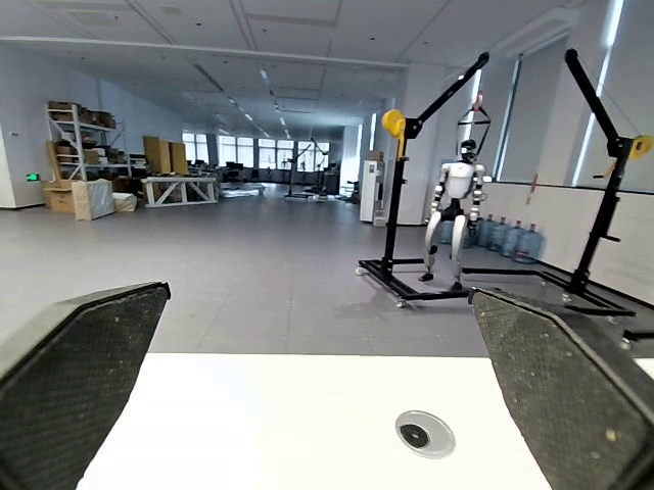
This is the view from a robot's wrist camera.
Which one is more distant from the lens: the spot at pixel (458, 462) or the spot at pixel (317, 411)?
the spot at pixel (317, 411)
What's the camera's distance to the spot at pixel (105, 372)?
6.8 cm
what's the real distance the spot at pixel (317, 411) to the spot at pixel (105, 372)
29.9 cm
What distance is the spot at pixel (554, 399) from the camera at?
6.1 cm
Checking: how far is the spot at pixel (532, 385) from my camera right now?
6.7 cm
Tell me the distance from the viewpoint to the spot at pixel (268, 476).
26.3 cm
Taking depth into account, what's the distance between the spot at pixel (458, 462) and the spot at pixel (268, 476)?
17.0 cm
